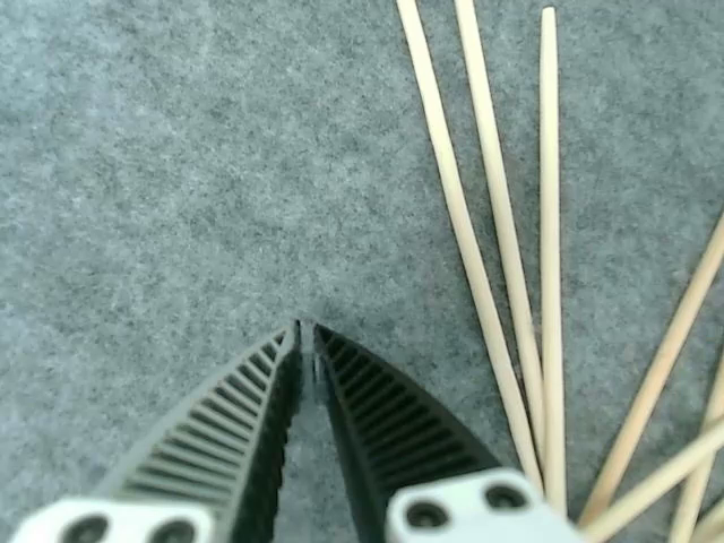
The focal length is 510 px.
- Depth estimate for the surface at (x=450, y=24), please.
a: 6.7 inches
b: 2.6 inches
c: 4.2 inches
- a
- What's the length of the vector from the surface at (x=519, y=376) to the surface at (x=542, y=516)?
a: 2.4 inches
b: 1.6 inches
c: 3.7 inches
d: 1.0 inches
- c
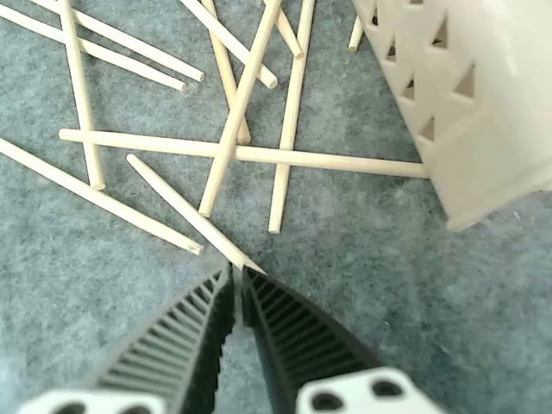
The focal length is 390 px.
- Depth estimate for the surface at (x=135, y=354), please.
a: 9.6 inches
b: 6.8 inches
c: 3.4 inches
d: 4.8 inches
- c
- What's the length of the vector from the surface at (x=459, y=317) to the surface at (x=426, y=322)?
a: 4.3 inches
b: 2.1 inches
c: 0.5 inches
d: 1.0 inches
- c
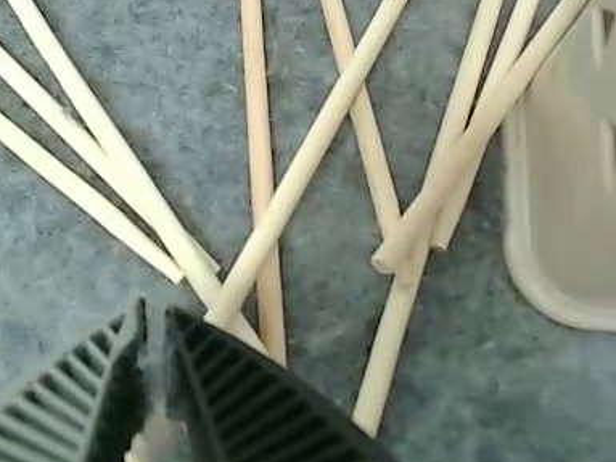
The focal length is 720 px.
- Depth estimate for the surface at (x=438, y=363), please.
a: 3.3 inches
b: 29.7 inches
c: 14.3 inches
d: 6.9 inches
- d
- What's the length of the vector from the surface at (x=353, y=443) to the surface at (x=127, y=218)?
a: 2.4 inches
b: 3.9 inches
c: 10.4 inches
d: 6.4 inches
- b
